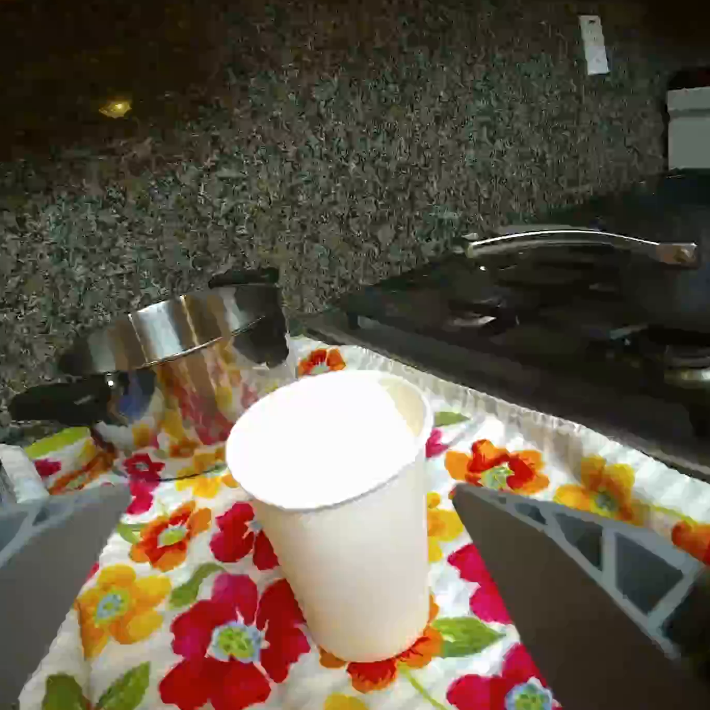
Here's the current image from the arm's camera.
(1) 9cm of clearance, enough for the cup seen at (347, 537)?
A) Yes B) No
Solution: A)
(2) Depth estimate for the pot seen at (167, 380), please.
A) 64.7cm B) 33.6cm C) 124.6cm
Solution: B)
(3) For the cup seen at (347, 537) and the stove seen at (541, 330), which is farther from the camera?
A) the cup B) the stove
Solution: B)
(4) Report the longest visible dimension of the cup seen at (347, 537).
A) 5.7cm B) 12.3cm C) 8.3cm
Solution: B)
